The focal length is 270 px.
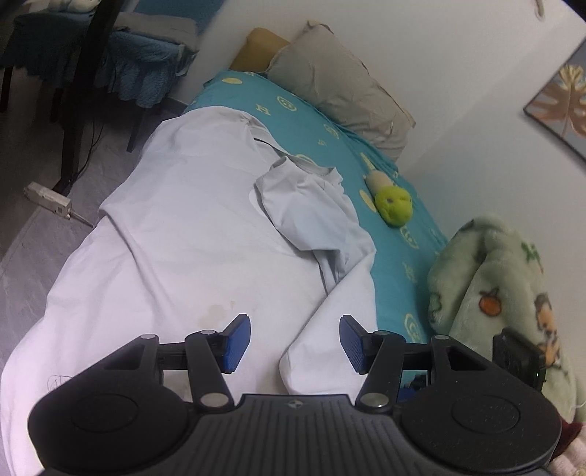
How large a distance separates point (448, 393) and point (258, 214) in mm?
334

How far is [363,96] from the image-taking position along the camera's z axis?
36.94 inches

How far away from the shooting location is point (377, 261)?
0.525 m

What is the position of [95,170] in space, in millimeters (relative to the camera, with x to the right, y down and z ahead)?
(-650, -277, 673)

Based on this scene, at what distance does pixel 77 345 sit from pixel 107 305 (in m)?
0.047

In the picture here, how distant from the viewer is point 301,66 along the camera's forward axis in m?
0.848

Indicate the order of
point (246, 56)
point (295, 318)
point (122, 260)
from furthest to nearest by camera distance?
point (246, 56)
point (295, 318)
point (122, 260)

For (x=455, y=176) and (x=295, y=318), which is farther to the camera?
(x=455, y=176)

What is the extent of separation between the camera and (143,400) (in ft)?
0.175

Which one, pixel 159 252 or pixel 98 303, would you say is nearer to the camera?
pixel 98 303

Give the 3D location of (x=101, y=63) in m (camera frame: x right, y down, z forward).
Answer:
(-0.614, -0.609, 0.524)

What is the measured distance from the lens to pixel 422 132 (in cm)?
126.9

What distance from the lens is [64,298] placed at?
170mm

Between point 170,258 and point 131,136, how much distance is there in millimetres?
824

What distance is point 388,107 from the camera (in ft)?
3.309

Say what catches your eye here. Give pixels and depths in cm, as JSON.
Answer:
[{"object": "green plush toy", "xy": [394, 203], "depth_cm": 70.6}, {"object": "grey pillow", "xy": [337, 88], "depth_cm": 90.4}, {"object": "fleece blanket", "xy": [487, 278], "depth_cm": 43.8}, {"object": "teal bed sheet", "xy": [392, 256], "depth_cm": 60.4}, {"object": "white garment", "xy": [205, 234], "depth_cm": 29.4}]

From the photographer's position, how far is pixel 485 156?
3.345 feet

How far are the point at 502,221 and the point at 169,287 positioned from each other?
2.011 feet
